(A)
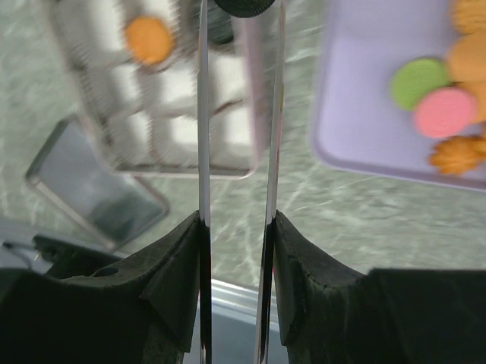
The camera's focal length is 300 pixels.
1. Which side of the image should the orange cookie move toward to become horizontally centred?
Right.
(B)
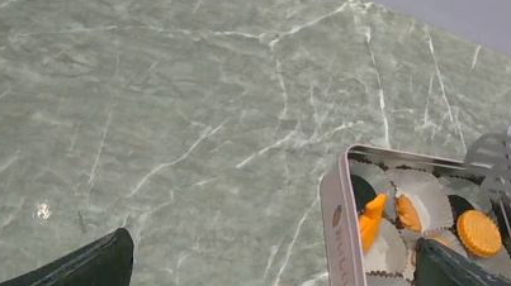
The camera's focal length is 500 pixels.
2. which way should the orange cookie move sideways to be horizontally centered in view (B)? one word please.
Left.
